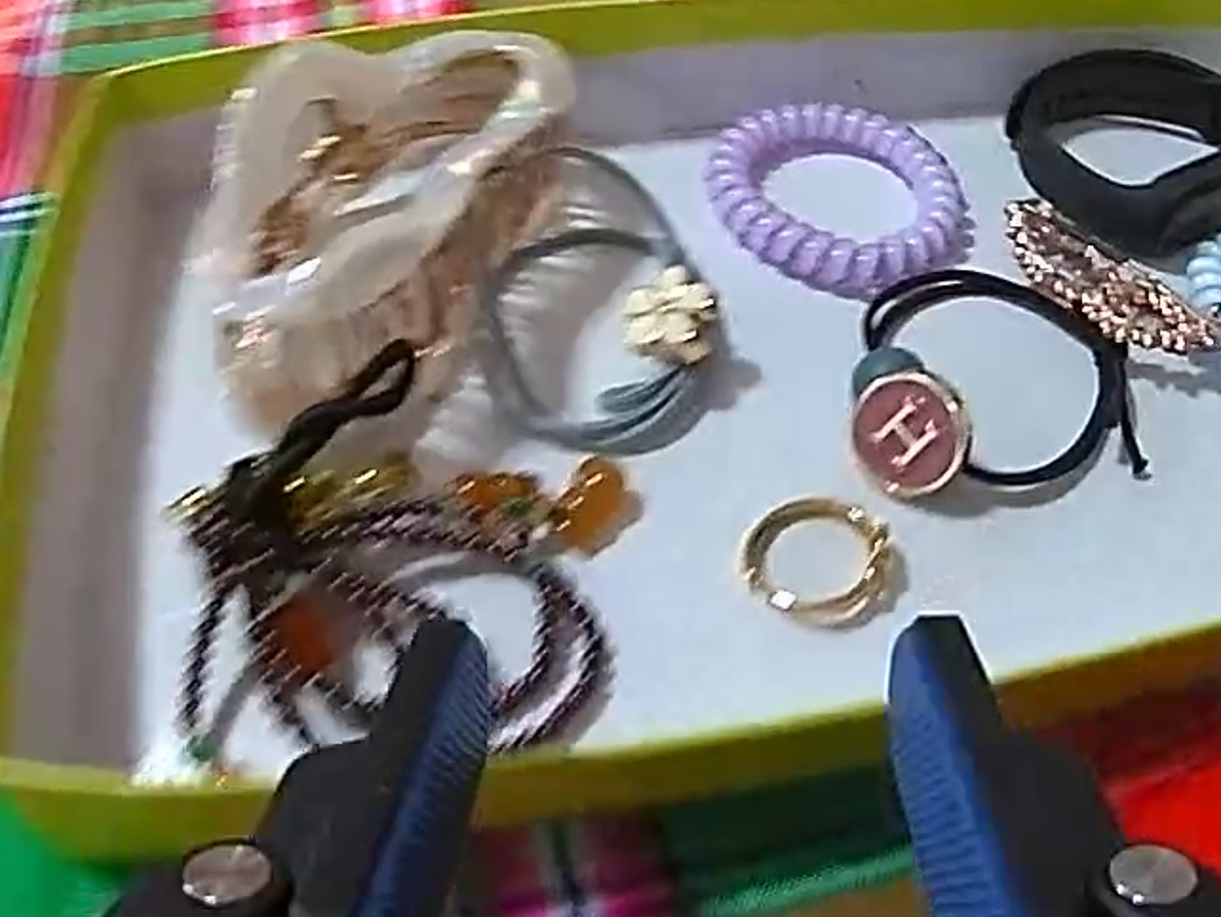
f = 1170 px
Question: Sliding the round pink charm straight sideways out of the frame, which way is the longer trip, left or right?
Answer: left

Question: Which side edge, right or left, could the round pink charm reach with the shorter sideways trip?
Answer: right

